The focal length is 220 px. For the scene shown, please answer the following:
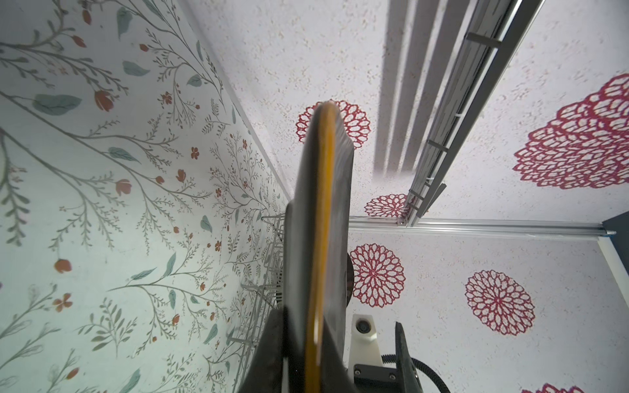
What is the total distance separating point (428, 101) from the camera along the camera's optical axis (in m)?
0.415

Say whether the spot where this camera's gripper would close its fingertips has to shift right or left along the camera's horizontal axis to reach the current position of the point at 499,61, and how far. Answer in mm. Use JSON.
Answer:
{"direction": "right", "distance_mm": 203}

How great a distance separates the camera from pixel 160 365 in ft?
0.834

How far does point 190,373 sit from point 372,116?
51.7cm

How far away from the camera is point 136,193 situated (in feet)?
0.748

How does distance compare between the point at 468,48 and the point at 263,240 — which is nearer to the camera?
the point at 468,48

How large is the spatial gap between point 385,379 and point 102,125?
0.384 m

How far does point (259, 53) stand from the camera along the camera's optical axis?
381 mm

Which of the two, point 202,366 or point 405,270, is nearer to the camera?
point 202,366

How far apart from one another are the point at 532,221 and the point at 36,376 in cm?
110.7

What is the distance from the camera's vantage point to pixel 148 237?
242 millimetres

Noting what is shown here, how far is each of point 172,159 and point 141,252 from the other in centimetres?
10.6

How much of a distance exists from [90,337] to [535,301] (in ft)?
3.350

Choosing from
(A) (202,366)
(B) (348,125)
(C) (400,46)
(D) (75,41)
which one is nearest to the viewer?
(D) (75,41)

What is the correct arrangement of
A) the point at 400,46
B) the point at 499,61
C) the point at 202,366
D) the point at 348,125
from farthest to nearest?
the point at 348,125 → the point at 400,46 → the point at 202,366 → the point at 499,61

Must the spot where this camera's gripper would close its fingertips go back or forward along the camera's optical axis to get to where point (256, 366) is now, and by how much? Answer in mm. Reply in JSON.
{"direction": "back", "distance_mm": 33}

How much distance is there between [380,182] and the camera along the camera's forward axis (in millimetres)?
663

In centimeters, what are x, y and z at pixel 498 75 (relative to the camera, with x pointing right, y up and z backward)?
(21.0, 11.6, -22.8)

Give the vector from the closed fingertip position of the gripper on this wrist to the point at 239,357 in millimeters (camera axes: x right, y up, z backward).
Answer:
(-106, -239, -327)

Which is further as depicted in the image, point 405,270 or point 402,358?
point 405,270

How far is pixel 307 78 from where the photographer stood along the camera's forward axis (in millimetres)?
409

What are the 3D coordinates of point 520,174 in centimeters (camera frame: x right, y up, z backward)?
(55.3, 4.8, -54.1)

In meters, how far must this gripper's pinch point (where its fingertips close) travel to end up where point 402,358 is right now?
0.195

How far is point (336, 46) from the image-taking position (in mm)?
356

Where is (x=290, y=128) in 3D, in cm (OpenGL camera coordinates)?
(-1.4, 14.8, -52.4)

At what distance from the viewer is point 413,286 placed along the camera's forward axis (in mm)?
753

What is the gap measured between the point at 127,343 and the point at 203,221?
151 millimetres
